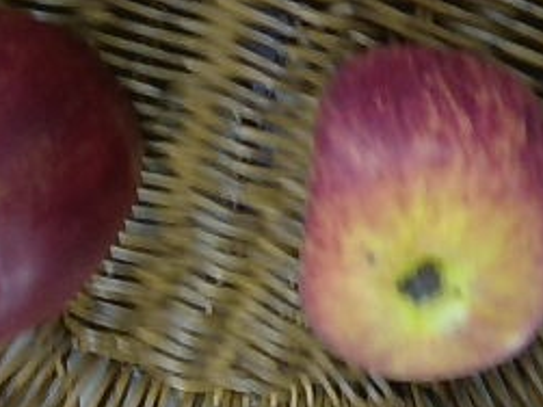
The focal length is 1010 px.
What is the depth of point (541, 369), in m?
0.287
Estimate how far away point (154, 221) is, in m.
0.290
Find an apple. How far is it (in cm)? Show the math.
Location: (435, 228)
Edges: (422, 380), (454, 50)
Span in pixels = √((454 - 422)² + (380 - 50)²) = 332 px
Physical span ≈ 7.4 cm
Distance from the camera = focal length · physical span / span in pixels = 1010 · 7.4 / 332 = 22.5 cm
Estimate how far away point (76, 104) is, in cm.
22.7
